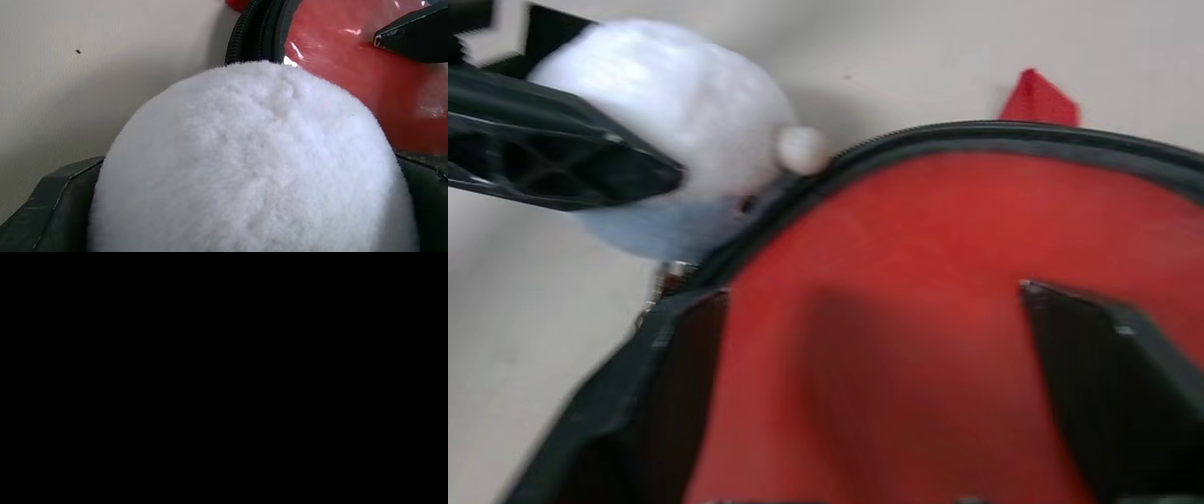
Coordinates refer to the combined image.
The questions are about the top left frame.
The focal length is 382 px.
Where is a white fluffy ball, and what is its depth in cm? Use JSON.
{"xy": [253, 195], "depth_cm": 6.8}
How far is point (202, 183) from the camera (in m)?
0.069
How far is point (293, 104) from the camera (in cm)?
8.0
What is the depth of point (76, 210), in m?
0.075
